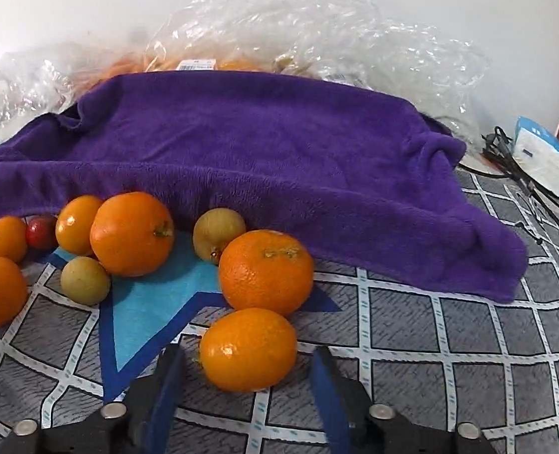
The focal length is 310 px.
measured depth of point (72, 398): 89 mm
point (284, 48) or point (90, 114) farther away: point (284, 48)
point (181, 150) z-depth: 223 mm
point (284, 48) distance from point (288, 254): 347 mm
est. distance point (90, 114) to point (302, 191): 241 mm
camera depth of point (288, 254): 126 mm
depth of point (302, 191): 143 mm
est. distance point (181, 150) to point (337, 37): 272 mm
